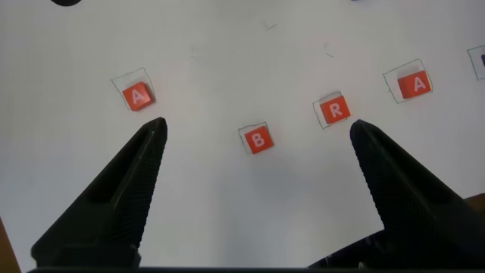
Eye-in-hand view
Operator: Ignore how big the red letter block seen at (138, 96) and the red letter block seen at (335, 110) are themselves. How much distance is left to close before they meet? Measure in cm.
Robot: approx. 22.8 cm
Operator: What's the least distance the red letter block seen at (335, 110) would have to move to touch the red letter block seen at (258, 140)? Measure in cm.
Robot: approx. 8.0 cm
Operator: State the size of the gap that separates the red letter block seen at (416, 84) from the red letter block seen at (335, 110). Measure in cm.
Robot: approx. 8.1 cm
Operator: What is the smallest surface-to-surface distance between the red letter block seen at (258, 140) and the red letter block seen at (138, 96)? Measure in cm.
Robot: approx. 13.1 cm
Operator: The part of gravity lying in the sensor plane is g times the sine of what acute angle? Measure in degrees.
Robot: approx. 2°
